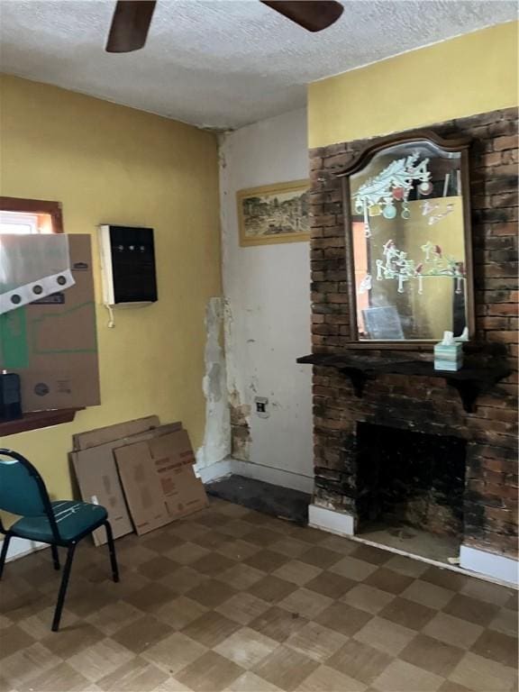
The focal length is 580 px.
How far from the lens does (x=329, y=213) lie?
3.09 m

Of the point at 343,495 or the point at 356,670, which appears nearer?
the point at 356,670

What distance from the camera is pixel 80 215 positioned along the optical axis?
3.27 meters

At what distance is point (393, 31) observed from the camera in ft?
8.21

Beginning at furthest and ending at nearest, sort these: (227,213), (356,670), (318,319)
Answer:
(227,213) > (318,319) > (356,670)

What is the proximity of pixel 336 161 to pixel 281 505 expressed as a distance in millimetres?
2066

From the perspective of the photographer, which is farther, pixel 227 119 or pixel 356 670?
pixel 227 119

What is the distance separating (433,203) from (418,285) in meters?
0.38

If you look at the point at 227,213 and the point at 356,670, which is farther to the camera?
the point at 227,213

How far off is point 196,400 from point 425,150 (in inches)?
86.1

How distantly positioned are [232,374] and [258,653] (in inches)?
85.3

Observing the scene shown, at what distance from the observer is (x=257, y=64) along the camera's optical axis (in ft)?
9.33

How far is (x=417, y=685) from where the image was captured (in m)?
2.06

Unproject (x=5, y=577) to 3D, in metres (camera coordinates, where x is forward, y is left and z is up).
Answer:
(2.86, 1.25, -1.14)

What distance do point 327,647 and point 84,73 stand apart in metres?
2.87

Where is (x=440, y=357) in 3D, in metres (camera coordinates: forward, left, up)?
(2.56, -0.79, -0.05)

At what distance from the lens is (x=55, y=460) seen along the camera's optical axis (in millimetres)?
3201

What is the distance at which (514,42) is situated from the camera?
243 cm

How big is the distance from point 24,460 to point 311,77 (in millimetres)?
2326

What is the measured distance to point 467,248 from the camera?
2.58 metres

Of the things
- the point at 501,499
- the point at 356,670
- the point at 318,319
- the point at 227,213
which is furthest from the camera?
the point at 227,213

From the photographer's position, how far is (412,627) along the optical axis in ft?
7.82

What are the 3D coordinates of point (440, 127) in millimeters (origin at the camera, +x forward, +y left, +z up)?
(2668, -828, 1002)
